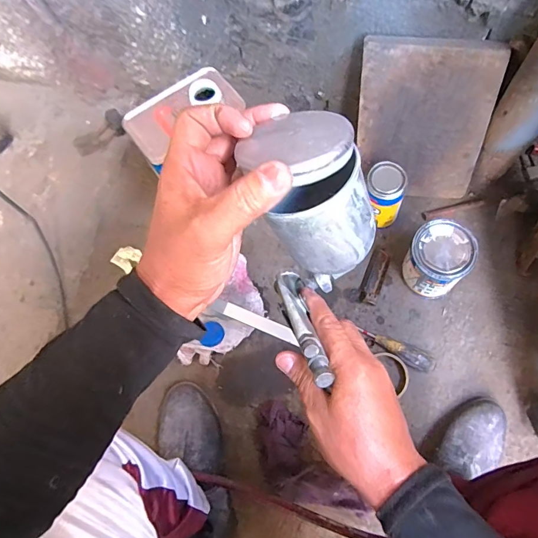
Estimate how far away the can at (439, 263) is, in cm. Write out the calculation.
Opposite edges: (456, 222), (423, 296)
Physical size ≈ 14.4 cm
Size in the image = √((456 - 423)² + (296 - 222)²) = 81 px
Focal length ≈ 410 px
Depth = focal length · physical size / size in the image = 410 · 14.4 / 81 = 72.9 cm
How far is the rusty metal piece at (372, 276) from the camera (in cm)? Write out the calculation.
Opposite edges: (384, 249), (365, 303)
Physical size ≈ 10.9 cm
Size in the image = √((384 - 365)² + (303 - 249)²) = 57 px
Depth = focal length · physical size / size in the image = 410 · 10.9 / 57 = 78.4 cm
